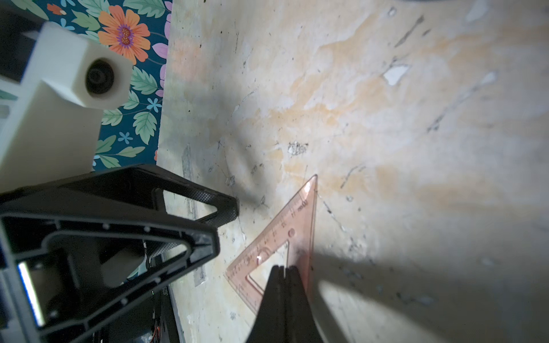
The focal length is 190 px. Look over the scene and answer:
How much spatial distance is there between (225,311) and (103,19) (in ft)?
1.898

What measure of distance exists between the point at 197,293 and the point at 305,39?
23.6 cm

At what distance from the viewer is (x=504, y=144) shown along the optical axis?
4.8 cm

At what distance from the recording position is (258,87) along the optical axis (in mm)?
128

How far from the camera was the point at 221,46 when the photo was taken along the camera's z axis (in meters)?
0.177

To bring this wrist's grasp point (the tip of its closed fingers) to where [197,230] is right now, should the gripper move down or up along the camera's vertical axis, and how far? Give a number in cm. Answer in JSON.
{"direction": "up", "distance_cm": 2.2}

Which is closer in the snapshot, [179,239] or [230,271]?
[179,239]

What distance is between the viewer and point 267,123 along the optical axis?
119 millimetres

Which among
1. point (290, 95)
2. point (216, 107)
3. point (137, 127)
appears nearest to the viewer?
point (290, 95)

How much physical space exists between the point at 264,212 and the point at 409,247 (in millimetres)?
77

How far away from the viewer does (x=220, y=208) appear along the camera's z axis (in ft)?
0.454

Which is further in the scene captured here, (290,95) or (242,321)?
(242,321)

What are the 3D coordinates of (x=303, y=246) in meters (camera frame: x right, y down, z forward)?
(0.010, 0.036, 0.094)

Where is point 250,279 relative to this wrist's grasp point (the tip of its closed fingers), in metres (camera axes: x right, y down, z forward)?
(-0.022, 0.019, 0.032)

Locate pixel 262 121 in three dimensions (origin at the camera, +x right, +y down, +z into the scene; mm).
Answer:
(-13, -28, 124)

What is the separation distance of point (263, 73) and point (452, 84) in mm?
99

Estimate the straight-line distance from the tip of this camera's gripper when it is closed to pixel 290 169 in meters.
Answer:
0.050

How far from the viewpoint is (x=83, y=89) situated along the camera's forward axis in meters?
0.096

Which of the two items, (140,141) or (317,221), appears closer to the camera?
(317,221)

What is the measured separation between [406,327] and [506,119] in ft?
0.207

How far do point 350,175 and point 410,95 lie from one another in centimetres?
3.2

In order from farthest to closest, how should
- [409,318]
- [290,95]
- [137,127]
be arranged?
1. [137,127]
2. [290,95]
3. [409,318]

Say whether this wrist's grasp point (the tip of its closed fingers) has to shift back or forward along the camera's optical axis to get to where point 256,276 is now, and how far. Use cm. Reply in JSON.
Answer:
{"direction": "forward", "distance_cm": 2.7}

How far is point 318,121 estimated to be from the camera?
9.0 centimetres

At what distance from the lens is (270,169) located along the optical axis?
11.6cm

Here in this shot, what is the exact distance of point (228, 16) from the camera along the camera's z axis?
167 millimetres

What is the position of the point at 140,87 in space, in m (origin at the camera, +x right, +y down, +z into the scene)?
(-0.352, -0.185, 0.473)
